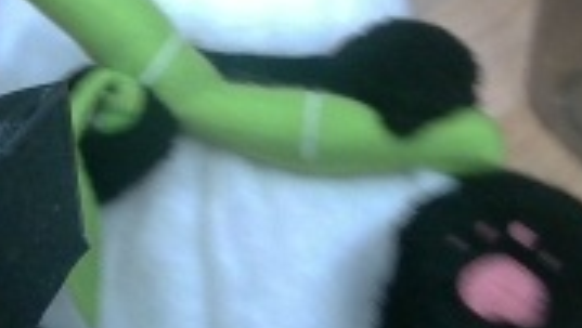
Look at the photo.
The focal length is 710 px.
Guess how far the plush @ (291,274) is from the lens. -> around 16.0 cm
depth of the green bamboo stalk @ (242,102) -> around 16.1 cm
For this image, is pixel (336,319) less than 20 cm away from the camera? Write 1 for yes and 0 for no. -> 1
How far into the scene is pixel (359,53), counting from the camera? -> around 17.1 cm
Check whether pixel (121,170) lies at a greater depth than pixel (50,112). Write 1 for yes and 0 for no. -> 1
